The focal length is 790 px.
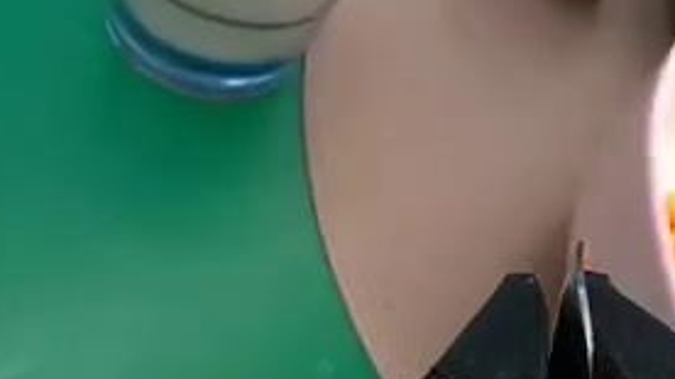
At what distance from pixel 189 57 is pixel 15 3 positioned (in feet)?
0.20

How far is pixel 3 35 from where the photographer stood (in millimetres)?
249

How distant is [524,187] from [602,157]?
7.1 cm

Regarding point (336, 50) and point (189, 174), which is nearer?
point (189, 174)

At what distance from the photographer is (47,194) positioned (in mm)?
232

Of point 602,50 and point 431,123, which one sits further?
point 602,50

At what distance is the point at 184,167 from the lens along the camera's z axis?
24.7cm

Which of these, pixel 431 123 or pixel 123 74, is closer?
pixel 123 74

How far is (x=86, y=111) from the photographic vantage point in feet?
0.81

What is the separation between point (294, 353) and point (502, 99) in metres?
0.13

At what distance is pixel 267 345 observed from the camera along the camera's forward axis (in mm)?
230

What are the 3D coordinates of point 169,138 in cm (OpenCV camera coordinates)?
(-4.8, -1.5, 24.9)

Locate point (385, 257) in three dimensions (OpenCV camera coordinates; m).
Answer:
(0.016, 0.022, 0.252)

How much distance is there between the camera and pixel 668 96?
0.19m

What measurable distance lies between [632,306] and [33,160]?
18.8 centimetres

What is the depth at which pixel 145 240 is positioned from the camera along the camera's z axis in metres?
0.23

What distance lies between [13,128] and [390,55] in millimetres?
124

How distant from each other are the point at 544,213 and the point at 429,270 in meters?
0.05

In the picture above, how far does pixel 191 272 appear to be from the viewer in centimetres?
23.3

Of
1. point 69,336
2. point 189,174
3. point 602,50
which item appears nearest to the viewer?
point 69,336

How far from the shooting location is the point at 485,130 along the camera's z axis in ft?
0.94

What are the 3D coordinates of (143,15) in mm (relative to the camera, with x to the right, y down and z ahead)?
(-51, -47, 226)

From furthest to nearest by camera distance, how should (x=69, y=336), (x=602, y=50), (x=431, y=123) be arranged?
1. (x=602, y=50)
2. (x=431, y=123)
3. (x=69, y=336)
